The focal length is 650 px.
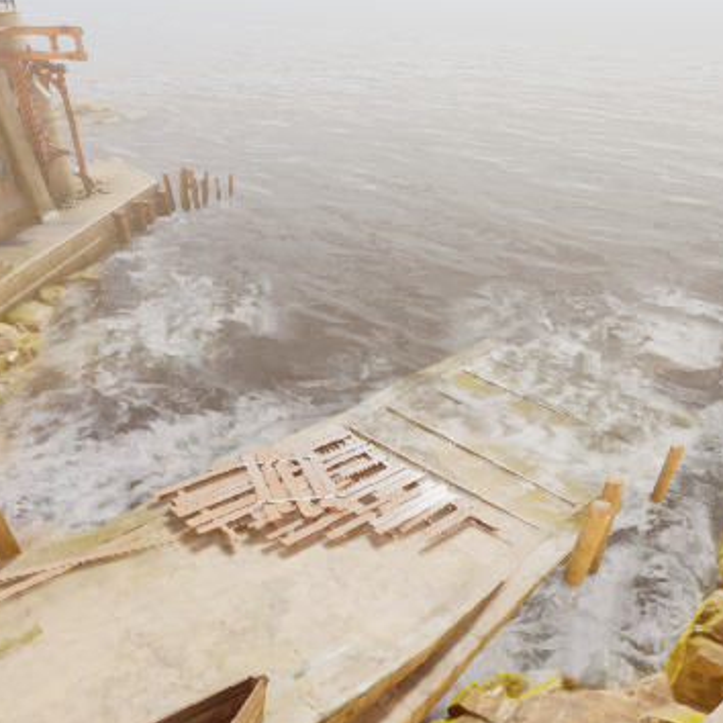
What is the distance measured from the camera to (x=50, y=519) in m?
14.4

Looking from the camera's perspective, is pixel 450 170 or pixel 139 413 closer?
pixel 139 413

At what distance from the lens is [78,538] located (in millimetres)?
11710

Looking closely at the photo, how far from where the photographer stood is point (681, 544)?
48.0 feet

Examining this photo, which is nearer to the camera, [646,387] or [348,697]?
[348,697]

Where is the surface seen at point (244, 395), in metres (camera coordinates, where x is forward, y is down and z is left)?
(20.00, 1.10, 3.59)

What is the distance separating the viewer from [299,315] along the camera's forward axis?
82.4 ft

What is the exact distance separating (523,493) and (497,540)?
6.09 feet

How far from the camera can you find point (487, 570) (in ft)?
39.7

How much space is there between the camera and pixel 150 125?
54.8m

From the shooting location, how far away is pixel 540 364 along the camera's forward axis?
20343mm

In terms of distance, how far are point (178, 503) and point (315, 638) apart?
4.22m

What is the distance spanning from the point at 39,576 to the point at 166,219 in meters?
25.0

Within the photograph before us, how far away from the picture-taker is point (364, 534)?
42.0ft

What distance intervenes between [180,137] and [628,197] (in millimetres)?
33628

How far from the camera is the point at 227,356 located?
21823 millimetres

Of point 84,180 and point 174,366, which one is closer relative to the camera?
point 174,366

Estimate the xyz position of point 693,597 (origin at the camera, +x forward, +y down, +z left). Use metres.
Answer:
(12.54, 4.71, -6.60)

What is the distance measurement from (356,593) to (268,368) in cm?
1125

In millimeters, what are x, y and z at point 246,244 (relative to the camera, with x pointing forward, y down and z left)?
(32205, -5468, 5529)

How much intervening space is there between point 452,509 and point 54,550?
791 centimetres

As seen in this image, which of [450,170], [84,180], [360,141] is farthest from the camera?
[360,141]

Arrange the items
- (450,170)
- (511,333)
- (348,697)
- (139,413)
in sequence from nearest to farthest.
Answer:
(348,697) → (139,413) → (511,333) → (450,170)
